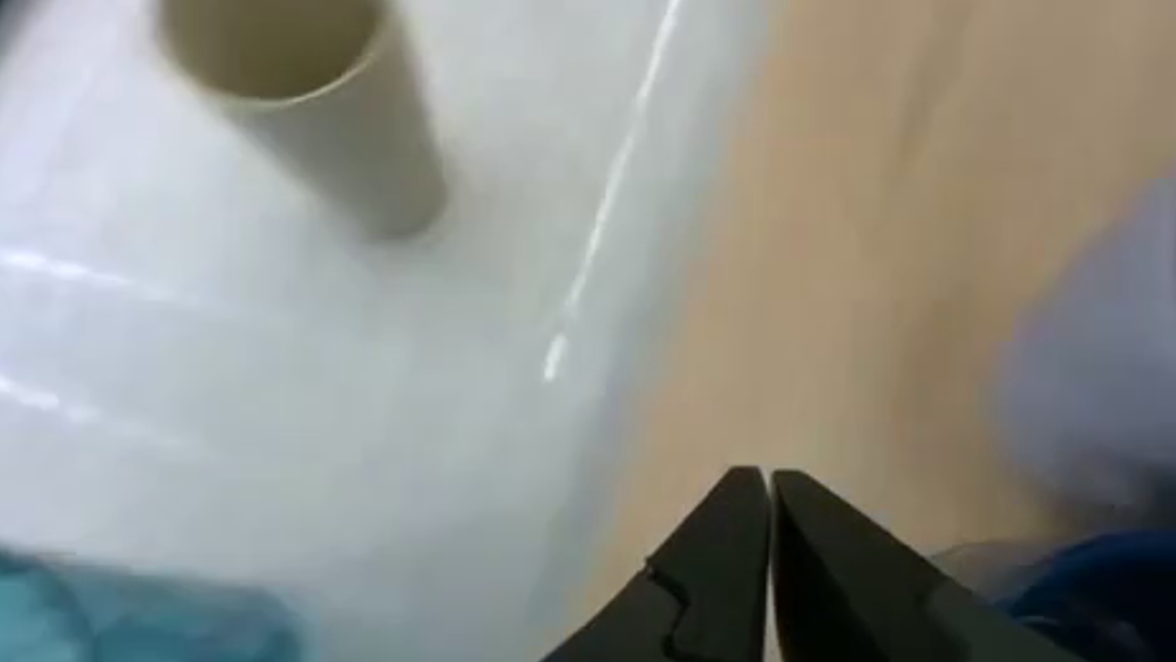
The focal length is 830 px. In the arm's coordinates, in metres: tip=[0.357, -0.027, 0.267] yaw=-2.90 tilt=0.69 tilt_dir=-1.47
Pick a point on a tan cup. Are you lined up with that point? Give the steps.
Tan cup: pixel (276, 11)
Where the gripper would land if lowered straight down: (651, 604)
Error right in the image ≈ -0.147 m
Error up in the image ≈ 0.201 m
Image right, in the arm's axes = (cos(yaw), sin(yaw)) = (cos(-2.90), sin(-2.90)) = (-0.971, -0.239)
Image up, in the arm's axes = (-sin(yaw), cos(yaw)) = (0.239, -0.971)
Move = error right × image right + error up × image up = -0.147 × (-0.971, -0.239) + 0.201 × (0.239, -0.971) = (0.191, -0.160) m
Target = tip + move = (0.357, -0.027) + (0.191, -0.160) = (0.548, -0.187) m
Length of the move = √(0.191² + (-0.160)²) = 0.249 m
Lined up (within 0.02 m)? 0.249 ≥ 0.02, so no
